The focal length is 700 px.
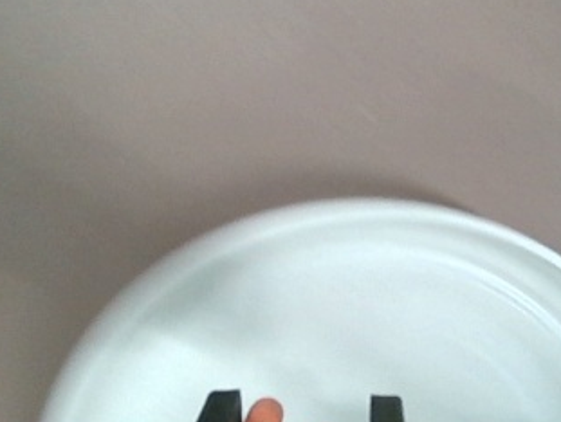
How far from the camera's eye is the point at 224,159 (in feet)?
0.722

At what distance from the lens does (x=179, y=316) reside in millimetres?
212

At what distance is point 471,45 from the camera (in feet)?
0.682

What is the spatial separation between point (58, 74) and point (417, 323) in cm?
13.5

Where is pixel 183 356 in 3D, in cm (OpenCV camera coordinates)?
(-2.9, 4.4, 21.9)

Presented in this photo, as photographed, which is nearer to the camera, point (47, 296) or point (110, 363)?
point (110, 363)

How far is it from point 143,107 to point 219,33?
0.107 ft

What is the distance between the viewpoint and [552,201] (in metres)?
0.213

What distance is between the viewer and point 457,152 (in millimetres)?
213

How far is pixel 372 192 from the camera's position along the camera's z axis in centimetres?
21.7

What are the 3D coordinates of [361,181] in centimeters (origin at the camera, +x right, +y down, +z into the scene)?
(2.6, -0.9, 21.7)

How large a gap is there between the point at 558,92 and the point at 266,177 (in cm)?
9.5

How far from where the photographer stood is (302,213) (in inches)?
7.83

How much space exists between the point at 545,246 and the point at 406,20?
83mm

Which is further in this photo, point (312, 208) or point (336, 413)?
point (336, 413)

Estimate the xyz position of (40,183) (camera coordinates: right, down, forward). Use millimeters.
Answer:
(-74, -9, 227)

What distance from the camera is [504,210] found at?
0.704 ft

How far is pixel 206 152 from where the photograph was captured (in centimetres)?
22.0

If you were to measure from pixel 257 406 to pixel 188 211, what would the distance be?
8.0cm

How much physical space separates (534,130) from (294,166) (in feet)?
0.248
